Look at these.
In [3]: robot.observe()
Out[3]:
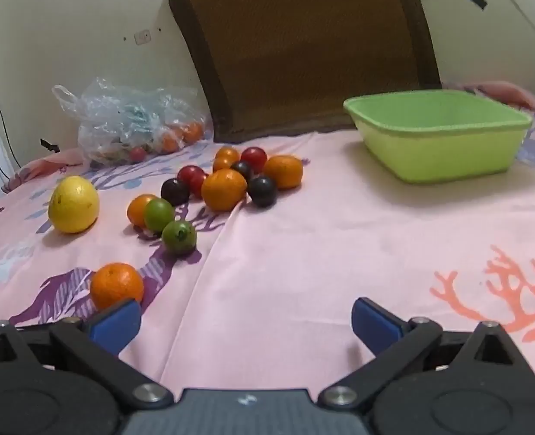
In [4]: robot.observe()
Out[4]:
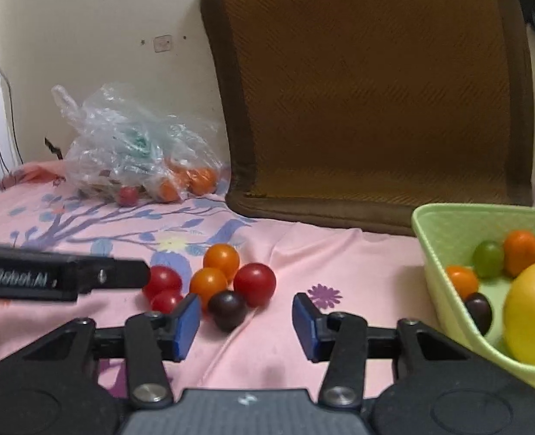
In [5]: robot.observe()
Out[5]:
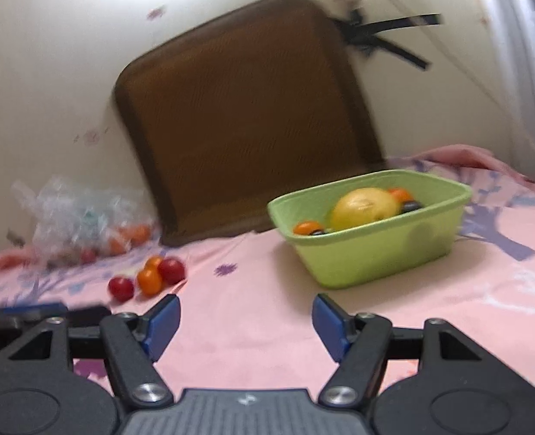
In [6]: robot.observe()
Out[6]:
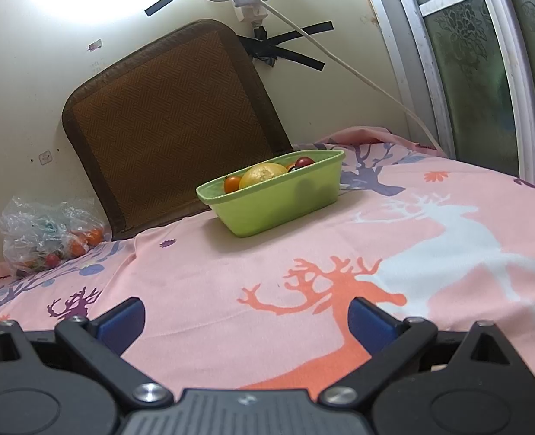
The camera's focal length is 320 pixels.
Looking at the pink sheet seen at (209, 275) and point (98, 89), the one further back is point (98, 89).
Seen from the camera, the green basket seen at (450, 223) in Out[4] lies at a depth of 24 cm.
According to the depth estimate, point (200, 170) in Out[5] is 52 cm from the camera.
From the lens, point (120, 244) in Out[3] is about 28 cm away.
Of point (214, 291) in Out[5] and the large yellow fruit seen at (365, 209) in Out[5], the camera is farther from point (214, 291) in Out[5].
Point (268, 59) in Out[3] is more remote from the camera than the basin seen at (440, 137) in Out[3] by 25 cm.
